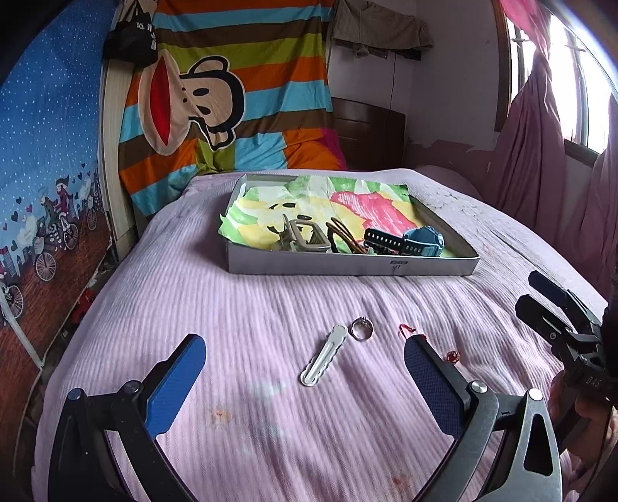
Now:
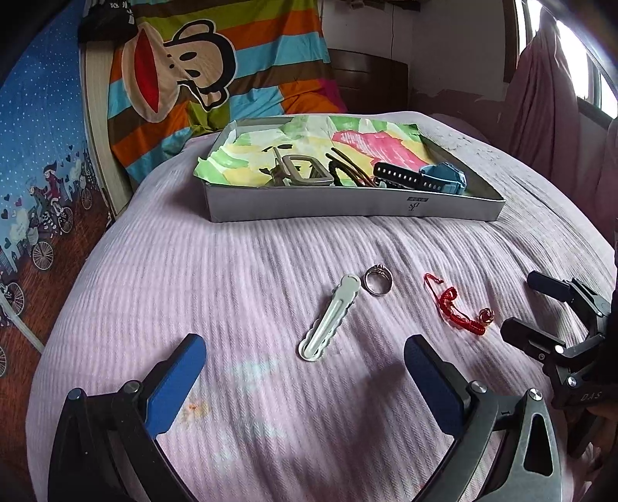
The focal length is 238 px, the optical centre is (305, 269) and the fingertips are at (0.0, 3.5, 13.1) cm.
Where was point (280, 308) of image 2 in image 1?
[287, 346]
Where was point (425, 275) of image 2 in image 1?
[400, 325]
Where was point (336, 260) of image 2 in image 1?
[330, 312]
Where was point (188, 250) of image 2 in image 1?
[214, 296]
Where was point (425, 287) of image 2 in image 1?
[399, 335]
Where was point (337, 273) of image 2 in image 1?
[330, 322]
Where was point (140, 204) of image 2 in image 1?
[164, 246]
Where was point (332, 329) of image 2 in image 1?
[325, 364]
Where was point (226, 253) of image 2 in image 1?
[244, 301]
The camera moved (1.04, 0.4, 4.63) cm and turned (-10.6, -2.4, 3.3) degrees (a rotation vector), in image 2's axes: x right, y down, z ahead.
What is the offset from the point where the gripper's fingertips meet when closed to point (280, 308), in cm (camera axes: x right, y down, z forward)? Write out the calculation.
Match in image 1: (287, 346)
Lens distortion: small
With the camera's turn undone = (287, 346) rotated by (10.6, 2.4, -3.3) degrees = (301, 300)
Disparity in x = 301 − 280 = 21 px
Pixels from centre = 301 − 305 = -4 px
Depth = (focal length × move right − pixels from centre × move ahead) / disparity = (238 × 1.04 − (-4) × 4.63) / 21 = (247.52 − (-18.52)) / 21 = 266.04 / 21 = 12.7 cm
Right of the camera = (x − centre x) × depth / focal length = (280 − 305) × 12.7 / 238 = -1.3 cm
Down from the camera = (y − centre y) × depth / focal length = (308 − 269) × 12.7 / 238 = 2.1 cm
Offset = (right, down, depth) − fingertips = (-1.3, 2.1, 12.7) − (0.0, 3.5, 13.1) = (-1.3, -1.4, -0.4) cm
If I closed now, would that point be between the fingertips? maybe
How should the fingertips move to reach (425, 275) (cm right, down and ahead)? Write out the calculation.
Match in image 1: (400, 325)
Lens distortion: too large to triangulate
Depth ≈ 16.1 cm
Right of the camera ≈ 8.9 cm
Down from the camera ≈ 0.5 cm
Offset = (right, down, depth) − fingertips = (8.9, 0.5, 16.1) − (0.0, 3.5, 13.1) = (8.9, -3.0, 3.0) cm
If I closed now, would that point be between the fingertips? no
